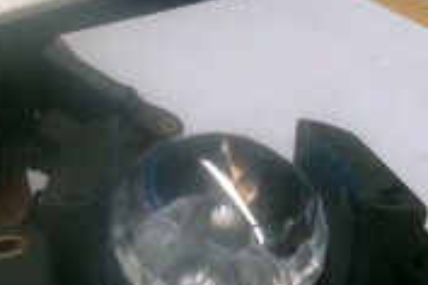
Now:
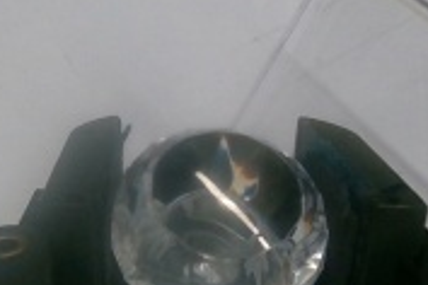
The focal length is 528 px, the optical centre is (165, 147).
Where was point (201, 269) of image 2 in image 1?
moved
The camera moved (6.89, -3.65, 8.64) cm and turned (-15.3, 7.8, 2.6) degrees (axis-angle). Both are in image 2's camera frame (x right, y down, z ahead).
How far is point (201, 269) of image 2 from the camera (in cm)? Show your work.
In image 1: it moved, so can't triangulate
Depth: about 8.2 cm
